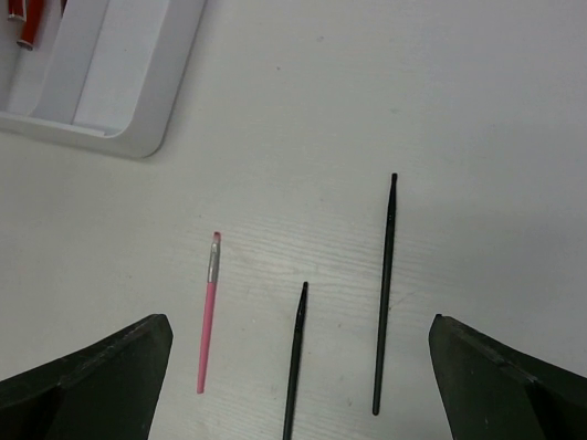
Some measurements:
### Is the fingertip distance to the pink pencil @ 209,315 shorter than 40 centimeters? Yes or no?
Yes.

